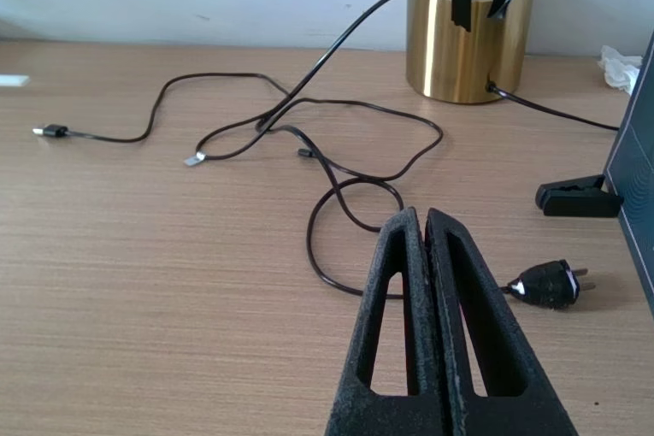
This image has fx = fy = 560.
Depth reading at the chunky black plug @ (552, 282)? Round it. 36 centimeters
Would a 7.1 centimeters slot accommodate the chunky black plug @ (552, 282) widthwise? Yes
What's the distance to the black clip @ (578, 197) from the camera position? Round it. 43 centimeters
